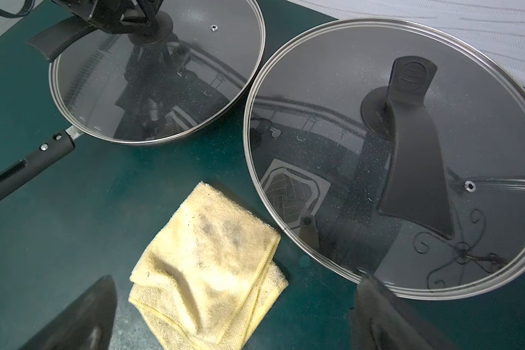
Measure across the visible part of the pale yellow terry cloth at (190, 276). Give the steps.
Real span ~ 16.0 cm
Opposite edges: (147, 247), (258, 323)
Apparent span = sqrt((258 - 147)**2 + (323 - 247)**2) = 135 px
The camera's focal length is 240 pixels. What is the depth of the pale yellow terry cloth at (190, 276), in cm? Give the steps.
Depth = focal length * real span / apparent span = 240 * 16.0 / 135 = 28.4 cm
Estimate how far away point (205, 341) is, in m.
0.261
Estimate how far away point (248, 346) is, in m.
0.275
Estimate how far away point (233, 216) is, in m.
0.325
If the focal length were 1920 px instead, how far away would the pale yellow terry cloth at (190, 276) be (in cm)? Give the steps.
Depth = focal length * real span / apparent span = 1920 * 16.0 / 135 = 227.6 cm
